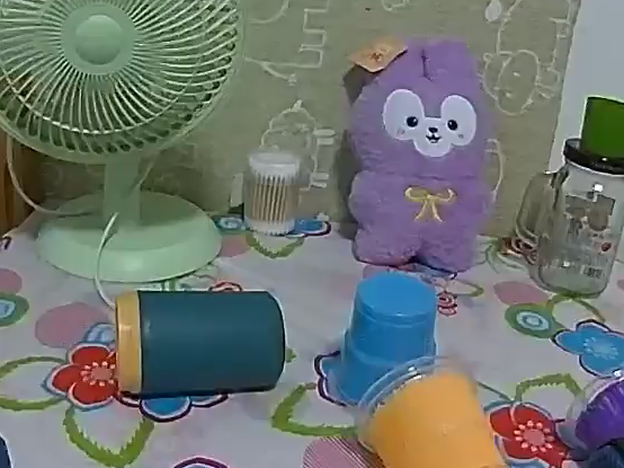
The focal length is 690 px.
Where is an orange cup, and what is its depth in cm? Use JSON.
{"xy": [420, 418], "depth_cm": 35.7}
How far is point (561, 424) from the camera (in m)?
0.447
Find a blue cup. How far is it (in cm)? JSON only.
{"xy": [395, 307], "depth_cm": 42.5}
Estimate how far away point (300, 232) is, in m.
0.711
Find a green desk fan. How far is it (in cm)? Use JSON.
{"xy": [101, 6], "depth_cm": 44.7}
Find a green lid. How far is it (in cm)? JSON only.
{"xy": [608, 123], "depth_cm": 57.6}
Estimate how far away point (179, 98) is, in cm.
50.5
